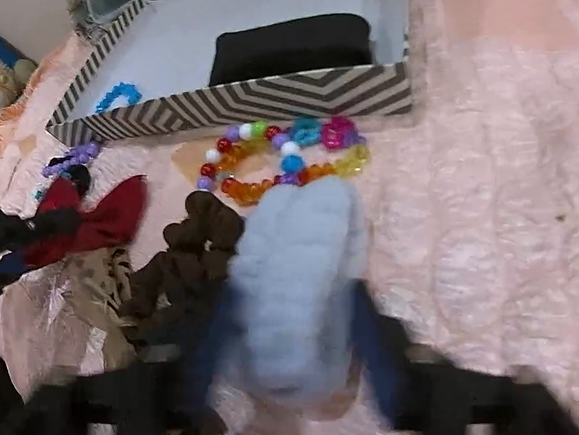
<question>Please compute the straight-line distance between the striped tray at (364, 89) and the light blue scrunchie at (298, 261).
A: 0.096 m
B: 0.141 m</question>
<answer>A</answer>
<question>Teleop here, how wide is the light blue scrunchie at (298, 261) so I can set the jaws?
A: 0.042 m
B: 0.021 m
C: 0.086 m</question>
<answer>A</answer>
